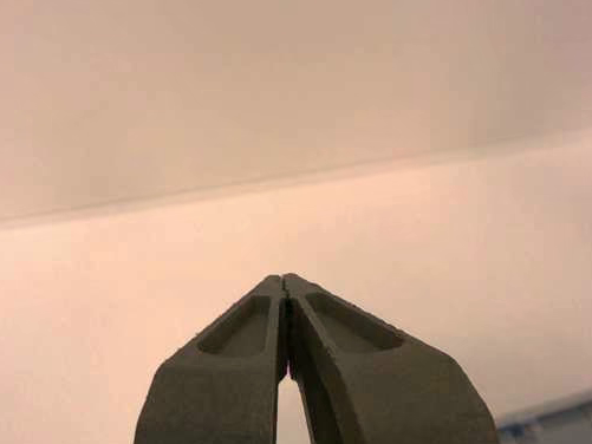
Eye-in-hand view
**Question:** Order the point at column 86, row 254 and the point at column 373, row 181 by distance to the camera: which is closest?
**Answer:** point at column 86, row 254

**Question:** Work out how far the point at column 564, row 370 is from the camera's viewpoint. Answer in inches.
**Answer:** 20.3

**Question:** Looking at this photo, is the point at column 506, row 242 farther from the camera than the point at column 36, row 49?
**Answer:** Yes

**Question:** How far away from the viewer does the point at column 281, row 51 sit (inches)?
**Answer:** 21.7

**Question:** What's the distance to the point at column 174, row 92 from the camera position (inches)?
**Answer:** 21.4

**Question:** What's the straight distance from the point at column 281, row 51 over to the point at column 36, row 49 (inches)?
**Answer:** 9.9

